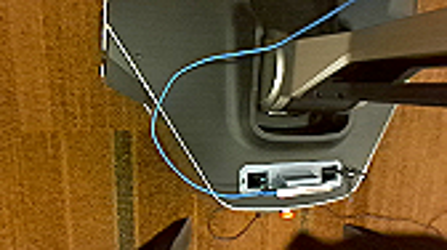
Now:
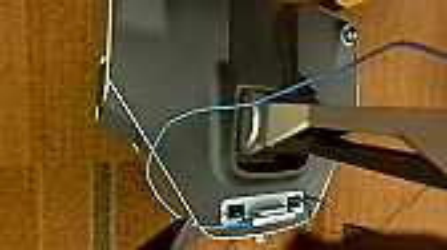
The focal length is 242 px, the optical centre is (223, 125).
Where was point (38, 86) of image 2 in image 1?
[56, 51]
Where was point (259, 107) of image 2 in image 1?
[284, 50]
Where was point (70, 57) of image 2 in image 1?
[85, 20]
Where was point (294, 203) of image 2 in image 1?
[329, 175]
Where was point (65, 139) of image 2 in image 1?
[84, 106]
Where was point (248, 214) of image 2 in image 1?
[272, 183]
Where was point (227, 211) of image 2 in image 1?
[247, 179]
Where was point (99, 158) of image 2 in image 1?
[119, 126]
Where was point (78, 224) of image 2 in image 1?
[102, 192]
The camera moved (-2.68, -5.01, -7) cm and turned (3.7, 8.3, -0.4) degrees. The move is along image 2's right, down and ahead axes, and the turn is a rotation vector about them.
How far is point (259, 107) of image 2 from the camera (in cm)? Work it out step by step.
In image 1: (284, 50)
Lens distortion: small
Corrected for the turn = (284, 50) rotated by (-3.7, -8.3, 0.4) degrees = (247, 69)
Shift in y = 69 - 107 = -38 px
Pixels from centre = 69 - 125 = -56 px
Depth = (focal length × move down - pixels from centre × move ahead) / shift = (242 × (-5.01) - (-56) × (-7)) / (-38) = (-1212.42 - 392) / (-38) = -1604.42 / (-38) = 42.2 cm
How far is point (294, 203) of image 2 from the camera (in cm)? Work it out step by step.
In image 1: (329, 175)
Lens distortion: small
Corrected for the turn = (329, 175) rotated by (-3.7, -8.3, 0.4) degrees = (290, 189)
Shift in y = 189 - 203 = -14 px
Pixels from centre = 189 - 125 = 64 px
Depth = (focal length × move down - pixels from centre × move ahead) / shift = (242 × (-5.01) - 64 × (-7)) / (-14) = (-1212.42 - (-448)) / (-14) = -764.42 / (-14) = 54.6 cm
